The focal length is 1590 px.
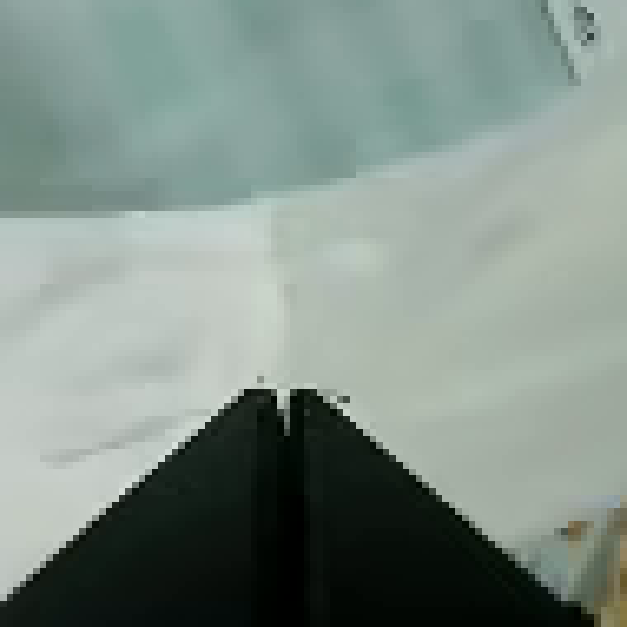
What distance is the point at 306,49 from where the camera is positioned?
611mm

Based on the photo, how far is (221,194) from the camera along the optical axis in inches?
21.99

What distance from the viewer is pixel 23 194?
1.621ft

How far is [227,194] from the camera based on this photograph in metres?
0.562

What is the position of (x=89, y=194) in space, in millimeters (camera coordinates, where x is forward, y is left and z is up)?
(511, 72, 38)

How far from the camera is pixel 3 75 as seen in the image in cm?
49.8

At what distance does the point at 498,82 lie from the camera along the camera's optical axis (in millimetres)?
710

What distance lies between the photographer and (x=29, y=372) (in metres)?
0.466

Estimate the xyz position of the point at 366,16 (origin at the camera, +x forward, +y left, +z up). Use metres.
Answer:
(0.645, -0.022, 0.122)

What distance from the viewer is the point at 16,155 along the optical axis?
497mm

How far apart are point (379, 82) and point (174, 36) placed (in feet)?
0.380

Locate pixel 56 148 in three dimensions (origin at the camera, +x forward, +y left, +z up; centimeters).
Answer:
(50.8, 8.3, 5.3)

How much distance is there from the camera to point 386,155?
637 millimetres

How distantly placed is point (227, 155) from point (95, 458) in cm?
13.5
